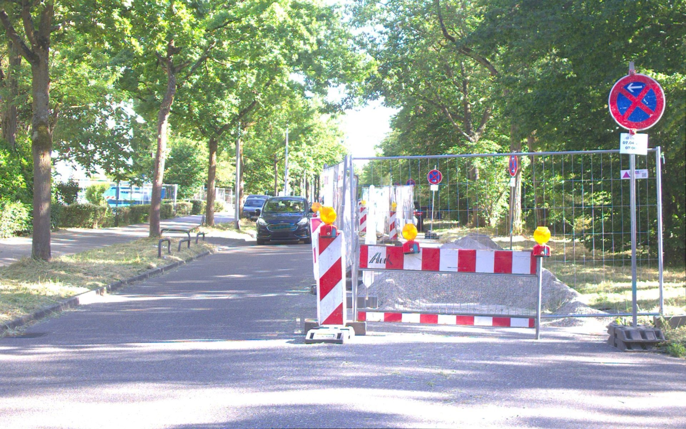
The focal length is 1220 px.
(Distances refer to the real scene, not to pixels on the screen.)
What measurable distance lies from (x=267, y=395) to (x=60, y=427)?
1752 millimetres

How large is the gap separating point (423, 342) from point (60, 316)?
5.80 m

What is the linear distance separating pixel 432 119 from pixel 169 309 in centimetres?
4750

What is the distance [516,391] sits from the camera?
9.84 m

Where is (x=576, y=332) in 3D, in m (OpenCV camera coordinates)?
(2.80, 1.44, 14.57)

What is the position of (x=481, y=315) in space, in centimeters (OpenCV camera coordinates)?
(190, 141, 1654)

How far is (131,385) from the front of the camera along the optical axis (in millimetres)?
10244

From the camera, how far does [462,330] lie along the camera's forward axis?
47.3 ft

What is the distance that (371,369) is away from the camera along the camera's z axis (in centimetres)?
1100

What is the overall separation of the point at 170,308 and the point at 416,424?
9.81m

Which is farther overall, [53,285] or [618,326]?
[53,285]

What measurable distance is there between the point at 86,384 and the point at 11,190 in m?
28.3

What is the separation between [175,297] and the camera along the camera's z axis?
1969 centimetres

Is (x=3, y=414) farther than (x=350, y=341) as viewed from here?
No

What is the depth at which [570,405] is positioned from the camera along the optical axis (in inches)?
366

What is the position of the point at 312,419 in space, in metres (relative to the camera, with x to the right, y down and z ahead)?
(-0.19, 1.44, 8.44)

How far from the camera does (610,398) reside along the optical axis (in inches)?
382

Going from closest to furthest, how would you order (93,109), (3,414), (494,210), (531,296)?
(3,414)
(531,296)
(93,109)
(494,210)

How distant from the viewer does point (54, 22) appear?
917 inches

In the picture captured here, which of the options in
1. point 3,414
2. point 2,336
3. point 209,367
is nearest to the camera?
point 3,414

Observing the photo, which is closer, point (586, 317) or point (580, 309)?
point (586, 317)

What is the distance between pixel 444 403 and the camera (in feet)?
30.3

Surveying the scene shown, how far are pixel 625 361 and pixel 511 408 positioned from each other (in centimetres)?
330
